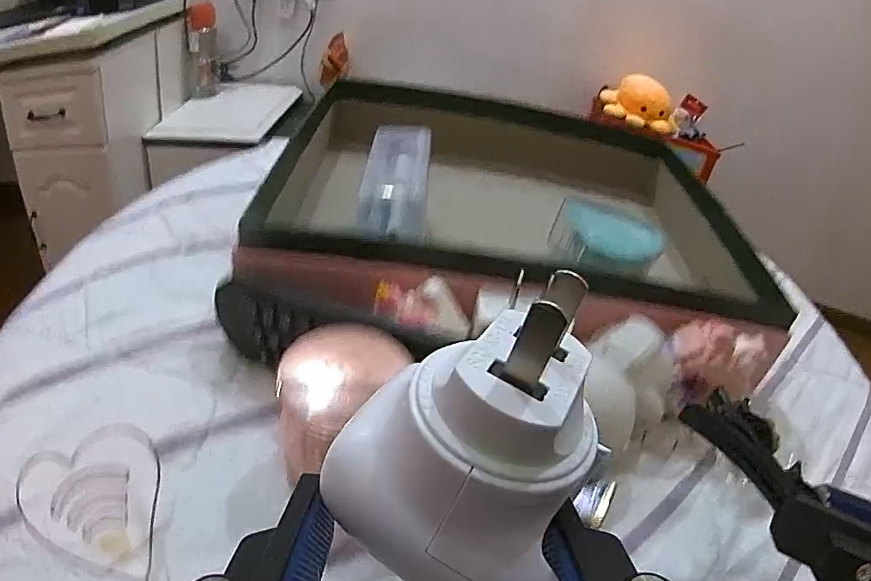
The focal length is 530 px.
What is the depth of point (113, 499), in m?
0.17
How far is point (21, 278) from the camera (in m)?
1.23
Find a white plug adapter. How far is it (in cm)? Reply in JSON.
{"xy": [453, 469], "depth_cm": 8.3}
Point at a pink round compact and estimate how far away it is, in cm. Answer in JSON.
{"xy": [334, 369], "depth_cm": 16.8}
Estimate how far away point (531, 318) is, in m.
0.08
